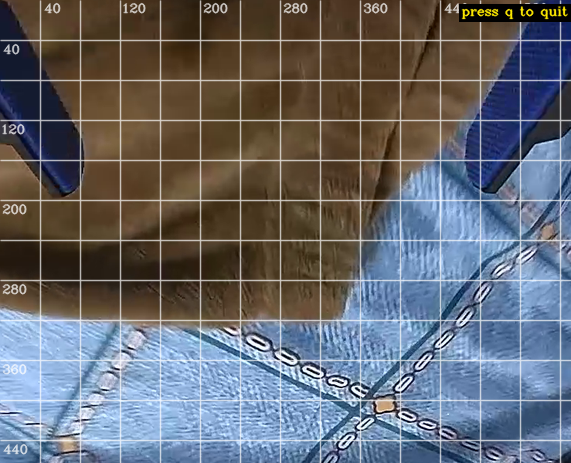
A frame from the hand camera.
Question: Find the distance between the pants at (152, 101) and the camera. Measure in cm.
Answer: 16 cm

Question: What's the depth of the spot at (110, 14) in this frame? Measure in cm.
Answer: 15 cm

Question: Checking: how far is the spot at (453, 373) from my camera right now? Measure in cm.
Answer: 23 cm

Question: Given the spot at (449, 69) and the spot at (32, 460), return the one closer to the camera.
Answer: the spot at (449, 69)

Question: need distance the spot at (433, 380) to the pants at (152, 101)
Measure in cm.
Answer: 19 cm

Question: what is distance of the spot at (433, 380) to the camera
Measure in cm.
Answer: 23 cm

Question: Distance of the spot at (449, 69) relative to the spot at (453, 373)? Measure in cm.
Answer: 15 cm

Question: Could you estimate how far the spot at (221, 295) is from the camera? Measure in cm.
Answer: 18 cm

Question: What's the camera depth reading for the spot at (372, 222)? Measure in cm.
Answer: 20 cm

